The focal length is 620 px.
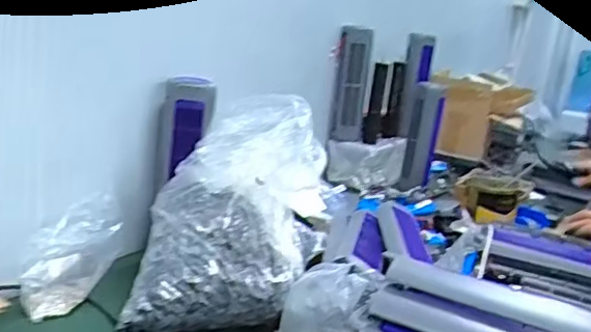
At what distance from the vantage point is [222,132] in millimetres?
942

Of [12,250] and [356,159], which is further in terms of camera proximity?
[356,159]

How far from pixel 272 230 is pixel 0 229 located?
38.4cm

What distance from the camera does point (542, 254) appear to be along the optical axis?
3.619 feet

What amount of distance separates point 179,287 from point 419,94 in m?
1.054

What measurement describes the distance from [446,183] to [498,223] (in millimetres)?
547

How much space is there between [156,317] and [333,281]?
26.7 centimetres

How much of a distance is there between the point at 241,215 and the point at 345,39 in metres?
0.934

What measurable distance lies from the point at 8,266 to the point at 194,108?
37.7cm

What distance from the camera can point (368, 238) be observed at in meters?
1.104

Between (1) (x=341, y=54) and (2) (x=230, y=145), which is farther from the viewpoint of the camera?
(1) (x=341, y=54)

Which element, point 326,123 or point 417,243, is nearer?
point 417,243

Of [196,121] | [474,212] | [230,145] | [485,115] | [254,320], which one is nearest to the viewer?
[254,320]

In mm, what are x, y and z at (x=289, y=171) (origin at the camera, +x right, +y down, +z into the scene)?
(-8, 8, 911)

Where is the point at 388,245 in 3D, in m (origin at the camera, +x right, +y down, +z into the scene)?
(0.155, 0.133, 1.044)

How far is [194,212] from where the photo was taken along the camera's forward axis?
3.011 feet

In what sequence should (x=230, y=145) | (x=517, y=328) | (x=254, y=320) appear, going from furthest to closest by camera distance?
(x=230, y=145) → (x=254, y=320) → (x=517, y=328)

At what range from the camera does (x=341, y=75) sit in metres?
1.695

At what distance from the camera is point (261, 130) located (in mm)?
913

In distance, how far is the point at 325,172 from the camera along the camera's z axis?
173.8cm

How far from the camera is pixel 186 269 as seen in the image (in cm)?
83.6

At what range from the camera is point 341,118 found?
171.5cm

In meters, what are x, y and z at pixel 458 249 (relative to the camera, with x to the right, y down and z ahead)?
(0.290, 0.148, 1.107)
